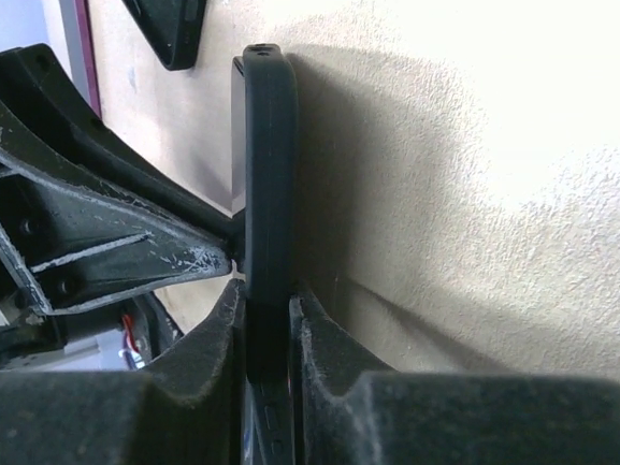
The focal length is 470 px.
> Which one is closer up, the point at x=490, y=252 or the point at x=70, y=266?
The point at x=490, y=252 is closer to the camera.
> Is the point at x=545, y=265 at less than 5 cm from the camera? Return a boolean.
false
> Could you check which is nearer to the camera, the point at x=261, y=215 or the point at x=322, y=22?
It's the point at x=261, y=215.
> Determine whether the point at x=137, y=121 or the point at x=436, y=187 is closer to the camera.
The point at x=436, y=187, it seems.
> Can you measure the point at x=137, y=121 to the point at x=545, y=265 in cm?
Roughly 29.3 cm.
